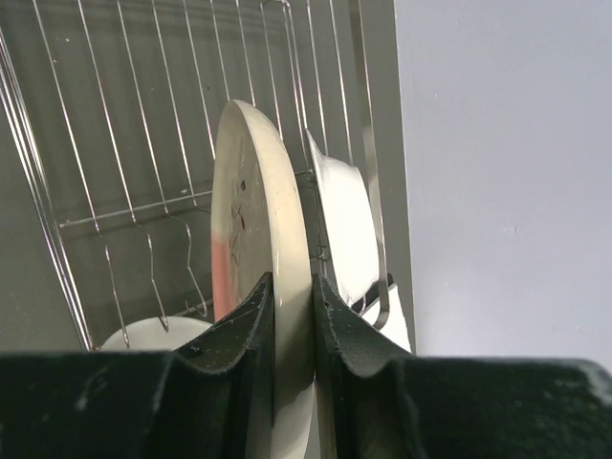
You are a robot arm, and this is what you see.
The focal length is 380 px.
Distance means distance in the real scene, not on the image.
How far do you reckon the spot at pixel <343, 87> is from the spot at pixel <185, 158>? ~26.3 cm
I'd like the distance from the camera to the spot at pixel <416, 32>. ~57.8 cm
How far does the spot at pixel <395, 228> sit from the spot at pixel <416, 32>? ~31.1 cm
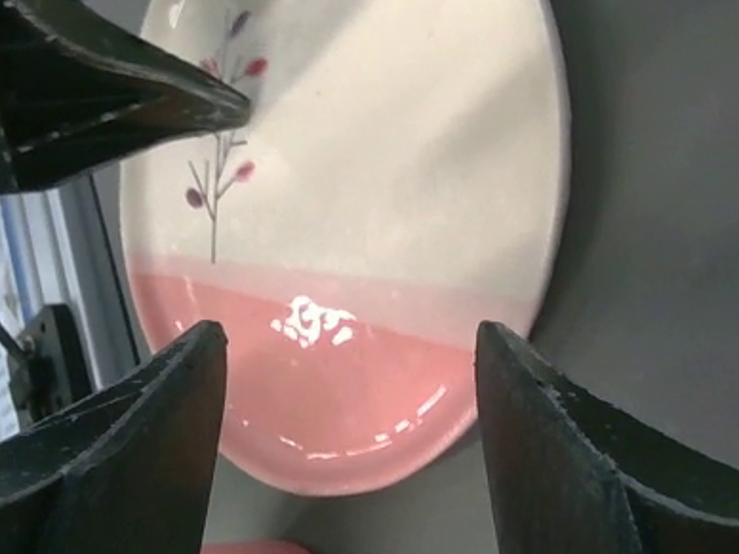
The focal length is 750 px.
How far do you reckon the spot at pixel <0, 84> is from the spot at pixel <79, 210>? ~20.5 cm
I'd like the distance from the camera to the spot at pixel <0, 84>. ~19.5 cm
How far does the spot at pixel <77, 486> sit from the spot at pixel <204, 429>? ~5.5 cm
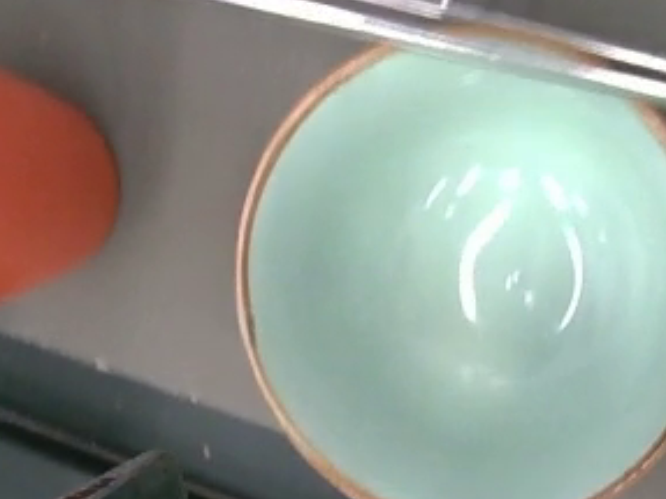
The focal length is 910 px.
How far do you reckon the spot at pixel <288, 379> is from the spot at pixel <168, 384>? ~10.0 cm
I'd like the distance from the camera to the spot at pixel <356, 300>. ~25.1 cm
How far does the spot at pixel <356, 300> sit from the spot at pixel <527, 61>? ~8.3 cm
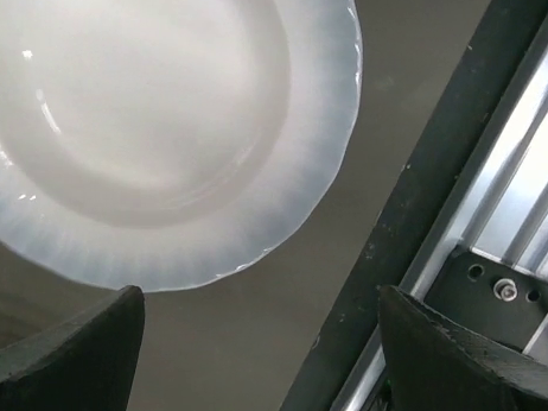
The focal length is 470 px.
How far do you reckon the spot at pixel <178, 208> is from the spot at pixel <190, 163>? ~2.5 cm
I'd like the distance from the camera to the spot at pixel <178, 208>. ~24.3 cm
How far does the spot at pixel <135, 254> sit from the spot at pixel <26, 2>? ~12.8 cm
